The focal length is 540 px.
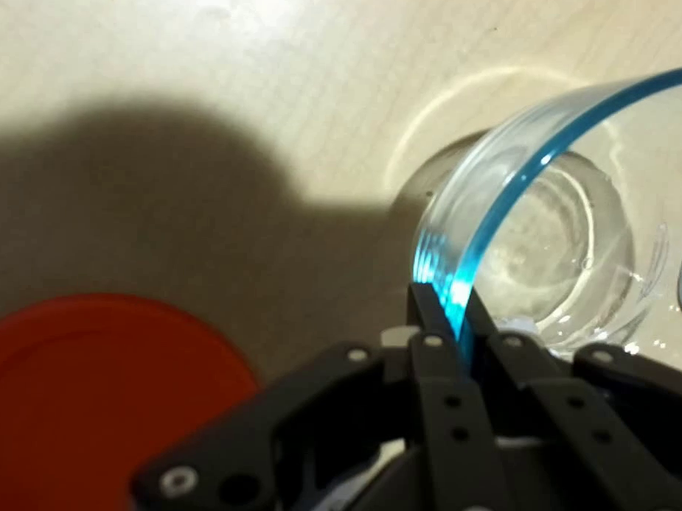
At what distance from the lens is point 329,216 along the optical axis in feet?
0.859

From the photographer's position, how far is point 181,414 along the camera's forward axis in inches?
10.34

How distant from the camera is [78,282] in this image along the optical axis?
24.5cm

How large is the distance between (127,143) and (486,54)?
0.169 metres

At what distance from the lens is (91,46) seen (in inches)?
8.68

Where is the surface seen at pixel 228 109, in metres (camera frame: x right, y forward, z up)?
(-0.049, 0.238, 0.064)

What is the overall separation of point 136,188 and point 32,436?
5.00 inches

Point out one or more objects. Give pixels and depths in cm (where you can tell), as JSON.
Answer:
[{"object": "orange lid", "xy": [86, 412], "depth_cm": 25.4}, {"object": "glass bowl", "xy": [548, 252]}]

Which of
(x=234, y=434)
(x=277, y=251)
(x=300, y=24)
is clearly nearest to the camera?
(x=234, y=434)

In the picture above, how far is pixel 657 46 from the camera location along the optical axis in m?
0.274

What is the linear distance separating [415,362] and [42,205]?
0.625ft

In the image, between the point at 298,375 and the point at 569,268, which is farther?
the point at 569,268

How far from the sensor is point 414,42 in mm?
247

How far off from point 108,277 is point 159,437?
0.083m

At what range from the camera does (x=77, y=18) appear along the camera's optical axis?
0.217 meters

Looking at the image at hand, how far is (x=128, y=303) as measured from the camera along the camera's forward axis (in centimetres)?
24.4

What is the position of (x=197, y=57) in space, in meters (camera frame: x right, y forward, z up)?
(-0.061, 0.230, 0.084)

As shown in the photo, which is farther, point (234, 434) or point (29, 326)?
point (29, 326)
